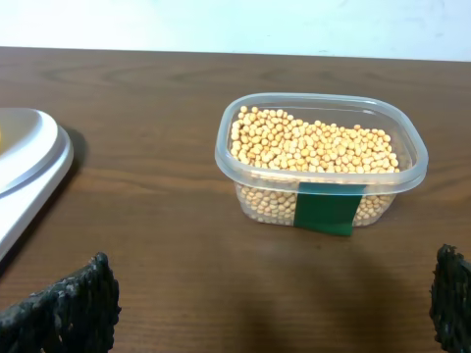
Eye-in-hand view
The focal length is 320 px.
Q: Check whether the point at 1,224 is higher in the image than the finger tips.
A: yes
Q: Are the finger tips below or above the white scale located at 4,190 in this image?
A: below
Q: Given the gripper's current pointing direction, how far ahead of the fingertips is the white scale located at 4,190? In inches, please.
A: 6
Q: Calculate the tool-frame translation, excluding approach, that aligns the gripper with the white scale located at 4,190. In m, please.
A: left: 0.21 and down: 0.04
